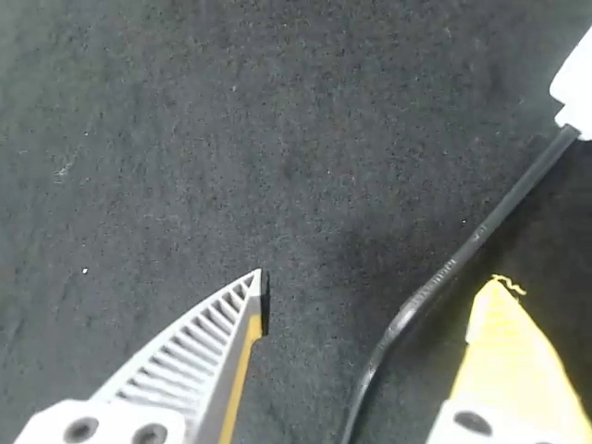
(1) What is the true 3D distance from pixel <580, 133> to pixel <413, 66>? [cm] Round it.
Solution: 6 cm
(2) What's the distance to pixel <534, 132> from the camera position? [cm] Round it.
Solution: 14 cm
(3) Which is the far one, pixel <580, 133> or pixel <413, 66>?
Solution: pixel <413, 66>
(4) Of pixel <357, 215> and pixel <501, 306>, which one is farther from the camera?
Solution: pixel <357, 215>
